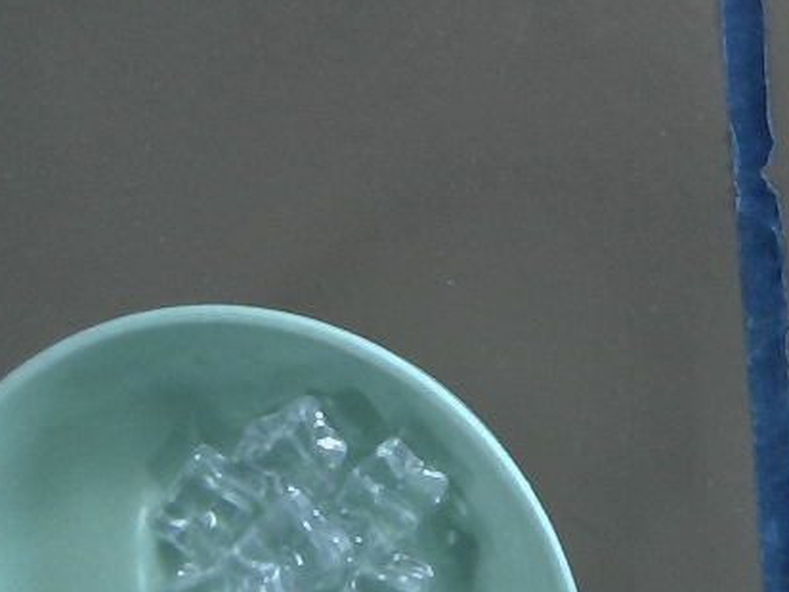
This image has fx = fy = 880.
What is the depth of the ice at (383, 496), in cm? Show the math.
Actual span ~ 2.0 cm
Opposite edges: (353, 470), (417, 525)
Span in pixels = sqrt((417 - 353)**2 + (525 - 470)**2) = 84 px
Distance = focal length * actual span / span in pixels = 880 * 2.0 / 84 = 21.0 cm
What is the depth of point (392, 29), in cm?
21.2
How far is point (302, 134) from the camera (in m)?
0.215
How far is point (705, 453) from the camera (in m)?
0.202
